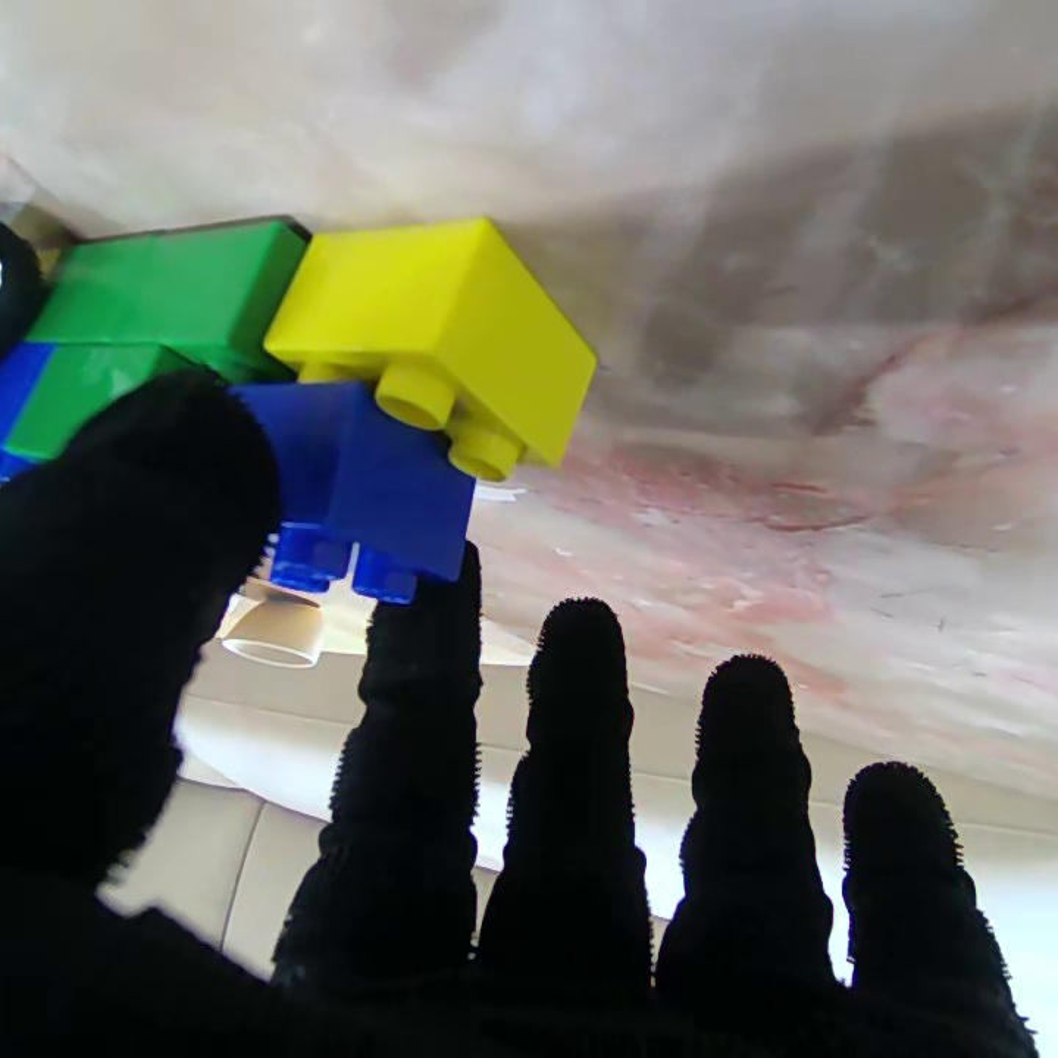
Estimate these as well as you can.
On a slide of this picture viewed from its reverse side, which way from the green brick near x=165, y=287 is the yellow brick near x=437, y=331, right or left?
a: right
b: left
b: left
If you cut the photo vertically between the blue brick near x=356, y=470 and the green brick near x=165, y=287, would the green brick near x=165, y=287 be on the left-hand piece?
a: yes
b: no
a: yes
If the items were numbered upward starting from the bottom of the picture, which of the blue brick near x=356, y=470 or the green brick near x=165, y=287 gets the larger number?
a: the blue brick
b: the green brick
b: the green brick
